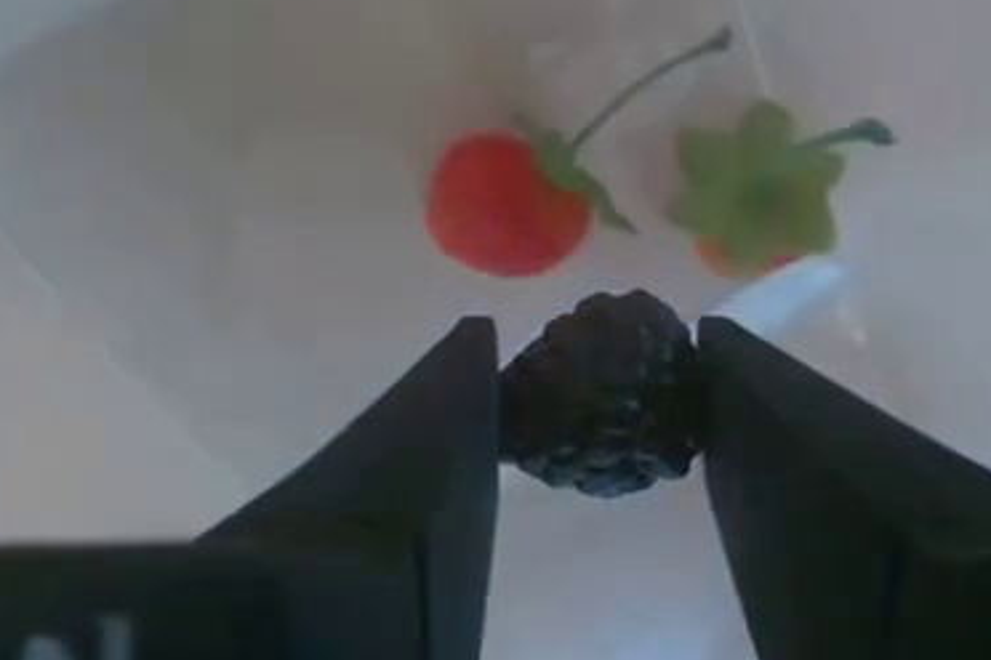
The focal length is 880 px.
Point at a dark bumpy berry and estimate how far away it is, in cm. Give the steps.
Pixel: (600, 389)
Edges: (597, 295), (604, 497)
Size in the image = √((604 − 597)² + (497 − 295)²) = 202 px
Actual size ≈ 2.4 cm
Depth = focal length × actual size / size in the image = 880 × 2.4 / 202 = 10.5 cm
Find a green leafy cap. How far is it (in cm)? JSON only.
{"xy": [757, 182], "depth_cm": 15.4}
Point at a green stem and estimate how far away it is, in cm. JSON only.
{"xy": [566, 163], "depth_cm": 14.3}
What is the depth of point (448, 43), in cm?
12.8
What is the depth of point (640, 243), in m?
0.15
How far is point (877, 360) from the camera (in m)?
0.18
